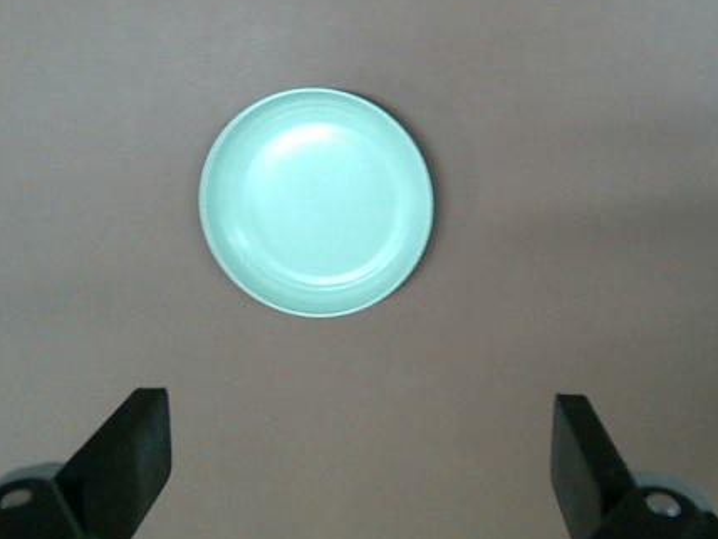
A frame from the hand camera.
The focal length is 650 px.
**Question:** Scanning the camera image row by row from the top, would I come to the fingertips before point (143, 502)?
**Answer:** yes

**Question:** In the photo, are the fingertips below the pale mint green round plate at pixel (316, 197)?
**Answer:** yes

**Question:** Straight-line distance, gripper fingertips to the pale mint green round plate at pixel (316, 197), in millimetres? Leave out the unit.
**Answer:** 419

